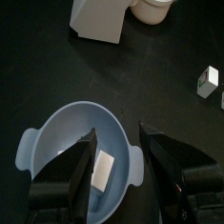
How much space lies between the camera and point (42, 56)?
0.306m

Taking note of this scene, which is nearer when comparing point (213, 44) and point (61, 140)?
point (61, 140)

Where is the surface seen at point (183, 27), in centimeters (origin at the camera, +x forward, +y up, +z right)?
(40.8, 17.6, 20.0)

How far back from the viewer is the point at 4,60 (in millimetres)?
290

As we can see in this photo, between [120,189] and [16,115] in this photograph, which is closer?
[120,189]

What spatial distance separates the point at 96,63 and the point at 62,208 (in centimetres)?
27.5

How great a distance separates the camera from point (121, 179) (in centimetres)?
21.2

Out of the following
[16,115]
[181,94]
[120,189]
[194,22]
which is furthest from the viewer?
[194,22]

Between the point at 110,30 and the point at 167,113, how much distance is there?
179 mm

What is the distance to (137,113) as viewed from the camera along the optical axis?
11.58 inches

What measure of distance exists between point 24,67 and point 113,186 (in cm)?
23.8

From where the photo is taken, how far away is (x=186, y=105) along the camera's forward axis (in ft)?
1.044

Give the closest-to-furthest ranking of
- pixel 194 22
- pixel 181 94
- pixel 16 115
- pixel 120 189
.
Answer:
pixel 120 189 → pixel 16 115 → pixel 181 94 → pixel 194 22

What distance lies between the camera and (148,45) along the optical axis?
1.191ft

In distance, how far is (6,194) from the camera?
0.712 ft

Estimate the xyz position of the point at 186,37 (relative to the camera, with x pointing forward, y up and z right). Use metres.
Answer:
(0.395, 0.151, 0.201)

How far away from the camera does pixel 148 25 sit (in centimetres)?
38.9

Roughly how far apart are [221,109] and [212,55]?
12.3cm

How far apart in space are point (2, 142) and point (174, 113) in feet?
1.031

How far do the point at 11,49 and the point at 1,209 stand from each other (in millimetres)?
219

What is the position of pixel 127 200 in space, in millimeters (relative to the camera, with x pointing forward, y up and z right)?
(237, -106, 24)

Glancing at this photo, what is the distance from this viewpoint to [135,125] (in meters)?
0.284

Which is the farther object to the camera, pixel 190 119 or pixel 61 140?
pixel 190 119
